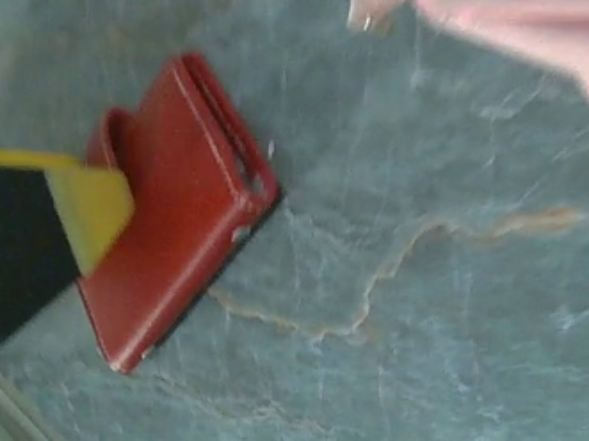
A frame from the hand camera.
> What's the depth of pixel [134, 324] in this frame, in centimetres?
26.4cm
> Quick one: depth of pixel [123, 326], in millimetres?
268mm
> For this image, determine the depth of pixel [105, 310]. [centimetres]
27.7cm
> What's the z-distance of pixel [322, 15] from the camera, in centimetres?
22.4cm
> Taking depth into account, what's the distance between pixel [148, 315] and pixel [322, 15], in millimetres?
123mm
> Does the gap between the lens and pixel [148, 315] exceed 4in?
yes
